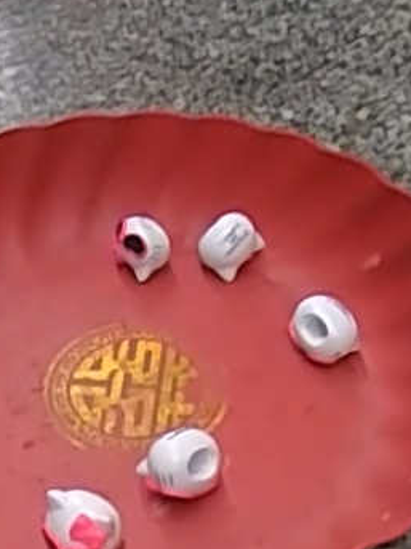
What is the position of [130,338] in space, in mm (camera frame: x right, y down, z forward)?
(-30, 26, 406)

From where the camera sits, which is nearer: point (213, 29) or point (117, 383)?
point (117, 383)

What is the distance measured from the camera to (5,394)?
1.262 feet

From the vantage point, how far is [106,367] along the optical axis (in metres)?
0.395

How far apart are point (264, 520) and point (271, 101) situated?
0.280 metres

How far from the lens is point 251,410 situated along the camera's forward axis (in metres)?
0.384

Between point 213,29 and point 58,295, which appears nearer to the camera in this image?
point 58,295

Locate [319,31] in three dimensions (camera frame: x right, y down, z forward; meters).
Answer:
(0.067, -0.146, 0.618)

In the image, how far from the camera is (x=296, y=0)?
25.55 inches

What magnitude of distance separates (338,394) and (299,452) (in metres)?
0.033

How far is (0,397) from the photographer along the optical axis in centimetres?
38.4

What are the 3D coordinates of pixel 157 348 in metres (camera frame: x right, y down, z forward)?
(-0.019, 0.030, 0.404)

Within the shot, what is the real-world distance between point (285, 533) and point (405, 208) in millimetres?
142

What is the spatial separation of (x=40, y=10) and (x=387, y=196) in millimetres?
324

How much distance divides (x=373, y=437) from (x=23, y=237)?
0.179 meters

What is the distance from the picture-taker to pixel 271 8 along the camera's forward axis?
2.103 ft

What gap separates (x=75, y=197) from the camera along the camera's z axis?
17.85 inches

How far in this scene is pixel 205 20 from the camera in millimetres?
628

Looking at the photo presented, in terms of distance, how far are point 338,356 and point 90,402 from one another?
0.097 m

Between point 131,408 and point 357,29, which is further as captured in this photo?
point 357,29

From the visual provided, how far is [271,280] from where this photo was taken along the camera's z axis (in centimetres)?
44.4

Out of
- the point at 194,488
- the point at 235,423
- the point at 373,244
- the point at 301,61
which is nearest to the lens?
the point at 194,488

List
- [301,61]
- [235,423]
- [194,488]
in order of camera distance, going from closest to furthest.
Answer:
[194,488] → [235,423] → [301,61]
